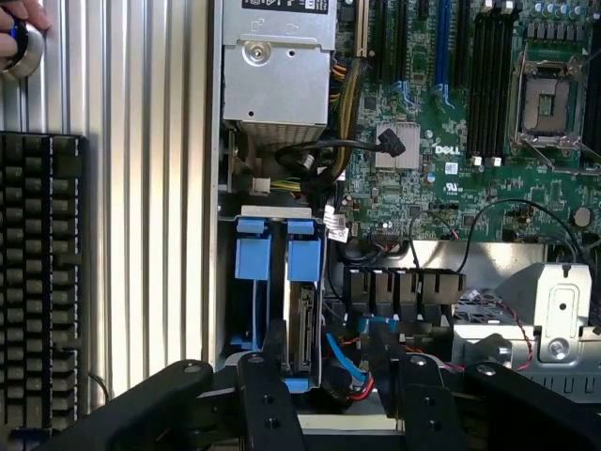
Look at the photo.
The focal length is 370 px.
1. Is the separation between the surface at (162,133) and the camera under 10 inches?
no
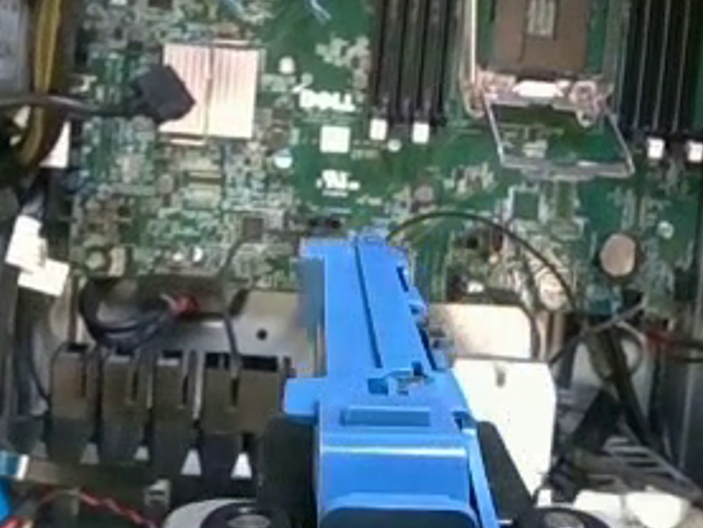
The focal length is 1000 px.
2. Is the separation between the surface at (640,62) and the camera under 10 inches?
no
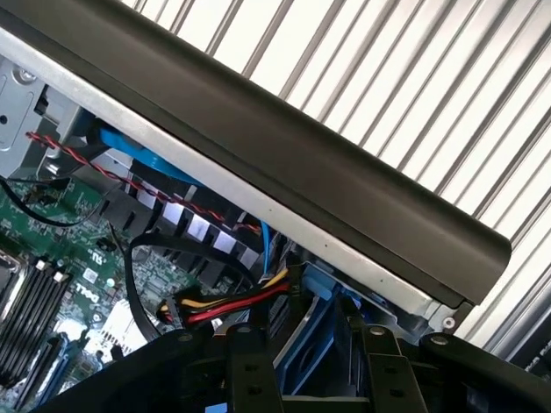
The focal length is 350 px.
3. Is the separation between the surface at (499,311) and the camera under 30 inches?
yes
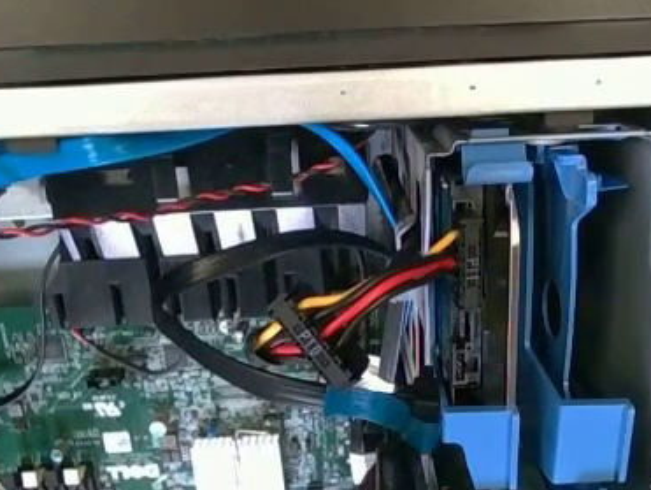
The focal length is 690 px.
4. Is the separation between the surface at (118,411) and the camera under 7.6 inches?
no
